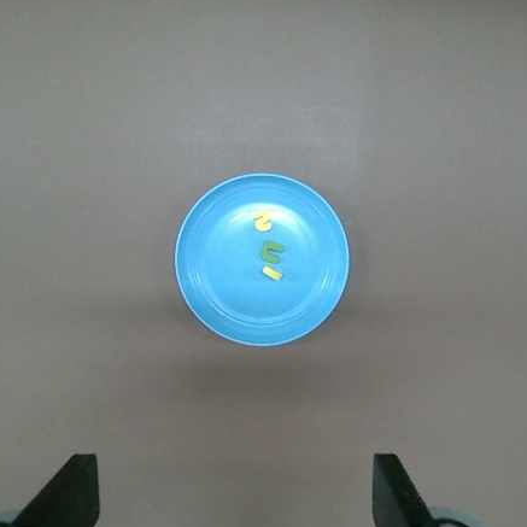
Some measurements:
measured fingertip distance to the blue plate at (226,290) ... 393mm
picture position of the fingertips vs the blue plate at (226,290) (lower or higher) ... lower
